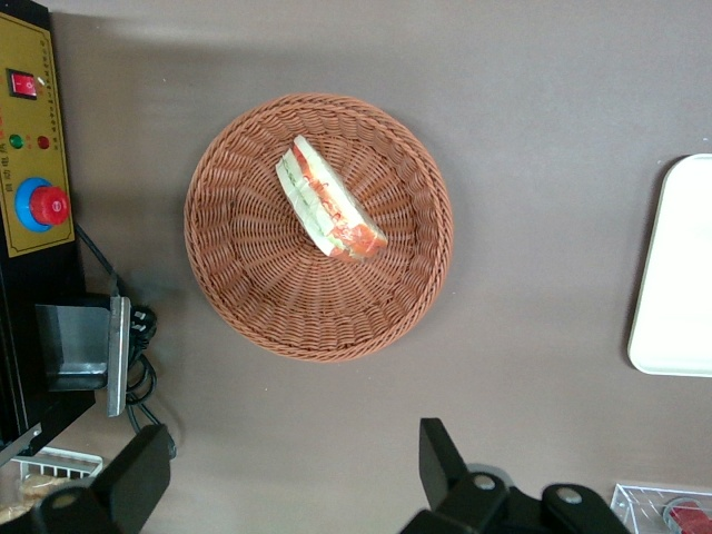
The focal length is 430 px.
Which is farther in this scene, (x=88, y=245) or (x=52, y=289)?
(x=88, y=245)

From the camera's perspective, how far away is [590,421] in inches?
22.19

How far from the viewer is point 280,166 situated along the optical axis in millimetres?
465

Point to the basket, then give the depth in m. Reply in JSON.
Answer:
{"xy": [256, 300], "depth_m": 0.524}

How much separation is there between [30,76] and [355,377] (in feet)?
1.615

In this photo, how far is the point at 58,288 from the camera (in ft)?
1.649

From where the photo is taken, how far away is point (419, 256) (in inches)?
19.28

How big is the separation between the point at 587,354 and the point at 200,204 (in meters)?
0.498

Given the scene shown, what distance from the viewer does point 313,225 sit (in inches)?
15.64

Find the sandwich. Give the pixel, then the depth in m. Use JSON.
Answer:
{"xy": [330, 200], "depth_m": 0.398}

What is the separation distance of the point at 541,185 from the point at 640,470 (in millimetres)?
413

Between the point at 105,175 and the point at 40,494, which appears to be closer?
the point at 105,175

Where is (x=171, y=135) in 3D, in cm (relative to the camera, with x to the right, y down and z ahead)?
(-21.7, -15.9, 49.7)

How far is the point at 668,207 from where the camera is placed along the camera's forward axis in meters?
0.485

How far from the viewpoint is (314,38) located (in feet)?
1.518

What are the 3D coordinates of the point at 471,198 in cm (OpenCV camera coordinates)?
(12.9, -8.6, 49.8)

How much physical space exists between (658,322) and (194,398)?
0.604 m

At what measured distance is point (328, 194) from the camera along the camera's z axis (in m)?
0.403

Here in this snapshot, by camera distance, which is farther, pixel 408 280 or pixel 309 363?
pixel 309 363
